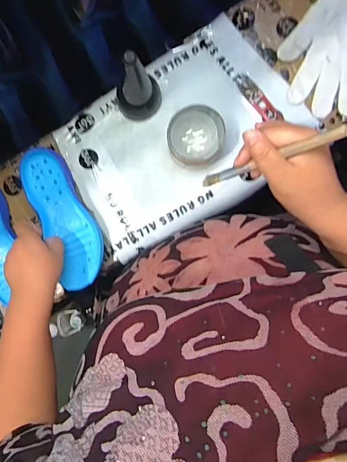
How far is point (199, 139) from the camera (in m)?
0.499
